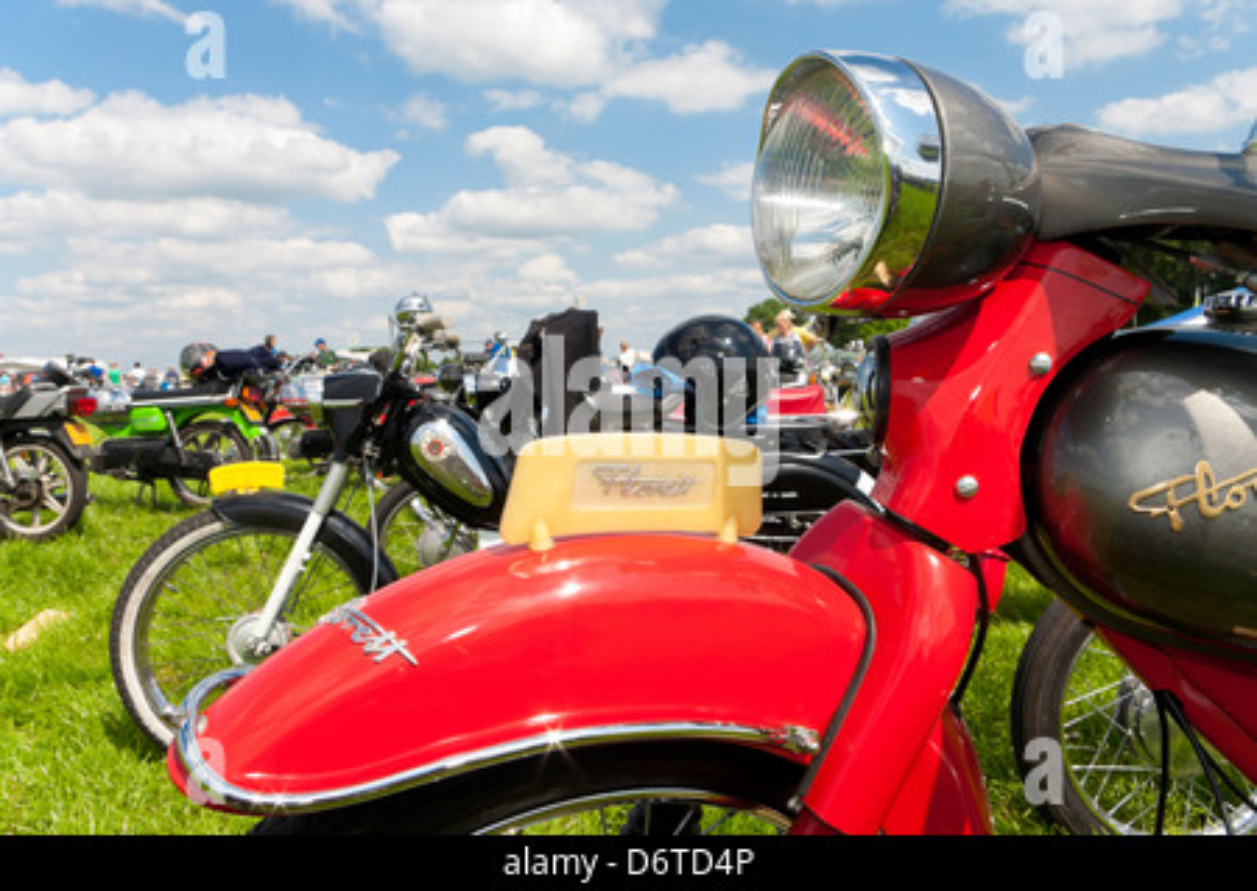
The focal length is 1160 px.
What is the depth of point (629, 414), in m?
2.765
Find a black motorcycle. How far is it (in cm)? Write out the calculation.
Pixel: (339, 557)
Opposite edges: (115, 613), (741, 378)
Size in pixels = √((741 − 115)² + (613 − 378)²) = 669 px
True size ≈ 140.1 cm
Depth = focal length × true size ÷ size in pixels = 1160 × 140.1 ÷ 669 = 242.9 cm
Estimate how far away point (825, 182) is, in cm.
109.0
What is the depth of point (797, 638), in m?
1.046
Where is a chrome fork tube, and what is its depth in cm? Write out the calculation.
Pixel: (300, 554)
Opposite edges: (255, 649), (344, 462)
Size in pixels = √((344 − 255)² + (649 − 462)²) = 207 px
True size ≈ 42.3 cm
Depth = focal length × true size ÷ size in pixels = 1160 × 42.3 ÷ 207 = 237.0 cm
